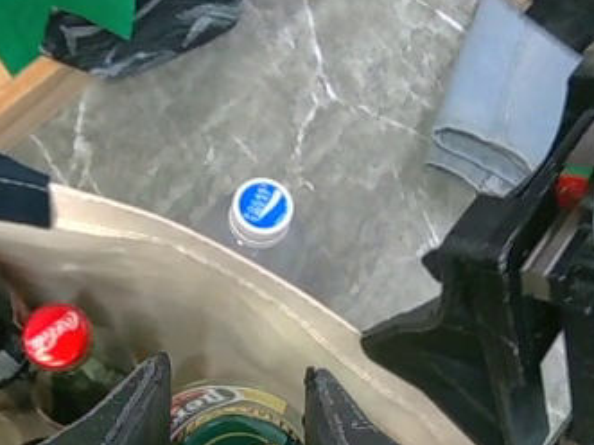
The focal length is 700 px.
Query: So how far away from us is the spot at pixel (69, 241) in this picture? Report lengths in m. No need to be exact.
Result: Roughly 0.31m.
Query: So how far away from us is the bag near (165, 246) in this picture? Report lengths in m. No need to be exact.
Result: Roughly 0.31m.
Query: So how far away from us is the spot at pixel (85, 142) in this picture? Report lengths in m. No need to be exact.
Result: Roughly 0.57m.
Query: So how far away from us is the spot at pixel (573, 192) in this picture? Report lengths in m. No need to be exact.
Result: Roughly 0.17m.
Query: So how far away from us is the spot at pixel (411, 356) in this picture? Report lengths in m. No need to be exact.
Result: Roughly 0.25m.
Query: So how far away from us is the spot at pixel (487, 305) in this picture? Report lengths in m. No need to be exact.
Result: Roughly 0.18m.
